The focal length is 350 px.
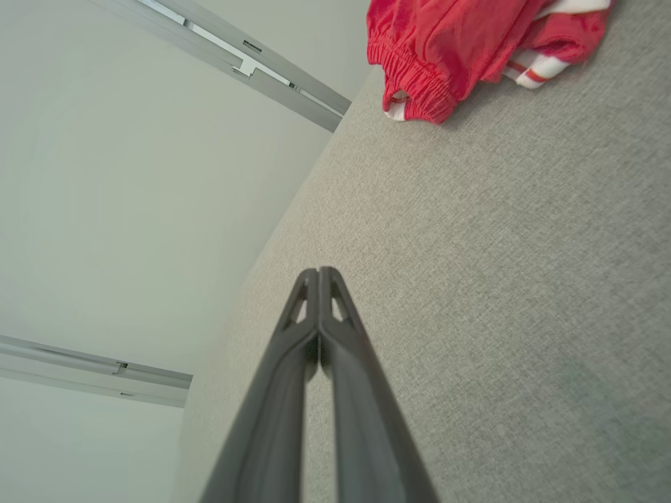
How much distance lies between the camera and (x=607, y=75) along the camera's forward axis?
0.511 feet

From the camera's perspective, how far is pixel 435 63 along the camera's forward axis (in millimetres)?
196

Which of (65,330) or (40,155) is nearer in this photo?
(40,155)

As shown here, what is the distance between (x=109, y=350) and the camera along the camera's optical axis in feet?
3.407

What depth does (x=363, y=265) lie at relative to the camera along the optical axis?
259 millimetres

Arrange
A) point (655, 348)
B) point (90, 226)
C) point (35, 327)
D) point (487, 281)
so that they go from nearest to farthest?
1. point (655, 348)
2. point (487, 281)
3. point (90, 226)
4. point (35, 327)

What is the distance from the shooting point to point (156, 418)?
99.1 cm

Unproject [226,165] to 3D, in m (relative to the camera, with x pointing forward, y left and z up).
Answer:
(0.757, 0.248, 0.193)

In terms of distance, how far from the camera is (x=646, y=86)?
0.142 meters

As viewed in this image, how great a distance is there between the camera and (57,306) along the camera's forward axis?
2.955 ft

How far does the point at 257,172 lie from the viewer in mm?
779

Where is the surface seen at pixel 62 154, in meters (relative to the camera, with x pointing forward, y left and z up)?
(0.672, 0.580, 0.207)

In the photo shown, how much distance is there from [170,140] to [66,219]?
0.337 m

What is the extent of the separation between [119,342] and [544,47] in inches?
48.23

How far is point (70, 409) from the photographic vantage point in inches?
34.13

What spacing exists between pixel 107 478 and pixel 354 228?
3.580ft

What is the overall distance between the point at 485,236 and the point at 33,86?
82.8 cm

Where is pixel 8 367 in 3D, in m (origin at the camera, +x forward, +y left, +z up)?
(0.889, 0.943, -0.336)

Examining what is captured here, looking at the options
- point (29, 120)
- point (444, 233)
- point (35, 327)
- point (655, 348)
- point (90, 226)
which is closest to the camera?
point (655, 348)

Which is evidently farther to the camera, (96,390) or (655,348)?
(96,390)

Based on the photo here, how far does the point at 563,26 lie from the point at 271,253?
384 millimetres

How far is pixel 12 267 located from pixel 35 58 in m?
0.545

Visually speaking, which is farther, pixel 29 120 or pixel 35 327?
pixel 35 327
